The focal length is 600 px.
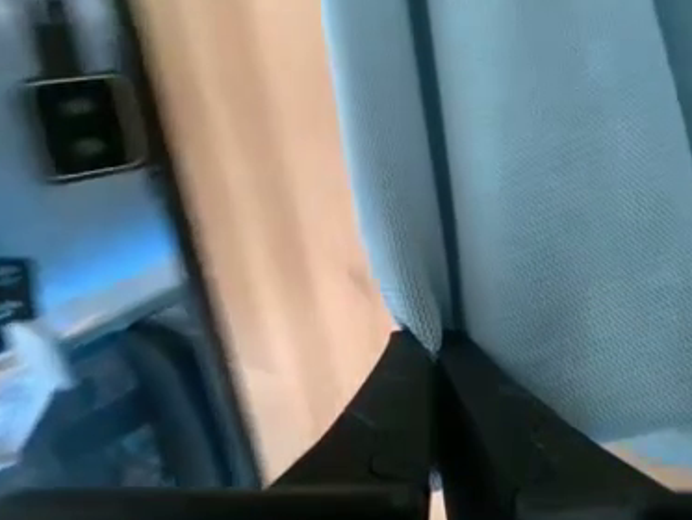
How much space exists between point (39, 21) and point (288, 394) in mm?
198

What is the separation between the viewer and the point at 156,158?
0.952 ft

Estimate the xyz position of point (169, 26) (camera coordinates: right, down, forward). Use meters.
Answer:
(-0.071, -0.094, 0.248)

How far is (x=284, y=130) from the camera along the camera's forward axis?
0.679 ft

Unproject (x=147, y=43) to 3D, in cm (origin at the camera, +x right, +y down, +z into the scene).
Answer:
(-8.7, -9.5, 26.8)

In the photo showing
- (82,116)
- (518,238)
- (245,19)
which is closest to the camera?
(518,238)

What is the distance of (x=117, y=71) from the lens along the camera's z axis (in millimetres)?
278

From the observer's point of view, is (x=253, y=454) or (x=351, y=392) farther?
(x=253, y=454)

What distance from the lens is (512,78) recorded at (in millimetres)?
97

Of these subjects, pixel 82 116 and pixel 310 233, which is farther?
pixel 82 116

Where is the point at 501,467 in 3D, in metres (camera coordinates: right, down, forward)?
(0.016, 0.021, 0.061)

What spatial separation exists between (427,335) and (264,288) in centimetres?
16.8

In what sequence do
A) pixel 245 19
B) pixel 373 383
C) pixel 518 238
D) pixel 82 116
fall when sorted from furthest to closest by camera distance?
pixel 82 116, pixel 245 19, pixel 518 238, pixel 373 383

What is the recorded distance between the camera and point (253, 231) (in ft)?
0.81

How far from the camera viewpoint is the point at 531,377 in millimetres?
101

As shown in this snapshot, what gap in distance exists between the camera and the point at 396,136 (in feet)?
0.33

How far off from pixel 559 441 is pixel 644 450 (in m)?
0.08

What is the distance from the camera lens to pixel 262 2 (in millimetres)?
194

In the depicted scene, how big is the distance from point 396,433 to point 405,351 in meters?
0.03

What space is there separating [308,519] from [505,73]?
0.08 m

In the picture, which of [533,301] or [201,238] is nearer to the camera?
[533,301]

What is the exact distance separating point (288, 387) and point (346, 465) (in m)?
0.21

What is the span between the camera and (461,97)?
0.10 metres
